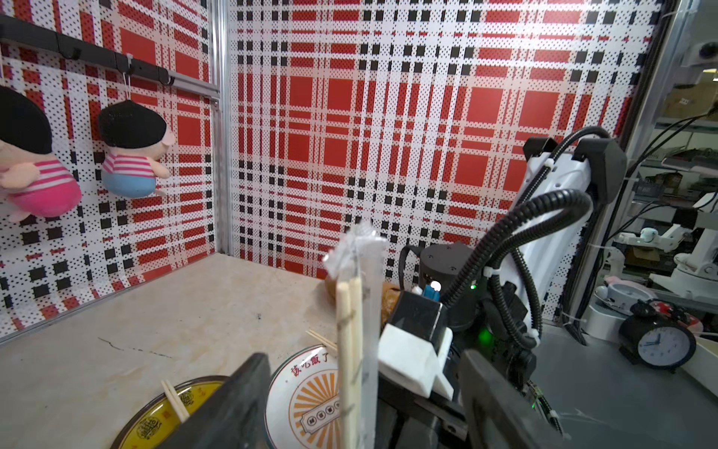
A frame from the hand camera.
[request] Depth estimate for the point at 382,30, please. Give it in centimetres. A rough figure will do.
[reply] 61
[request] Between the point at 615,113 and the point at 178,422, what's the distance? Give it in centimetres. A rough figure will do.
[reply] 92
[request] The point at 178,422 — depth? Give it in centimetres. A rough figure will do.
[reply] 32
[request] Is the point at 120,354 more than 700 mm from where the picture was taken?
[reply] Nope.
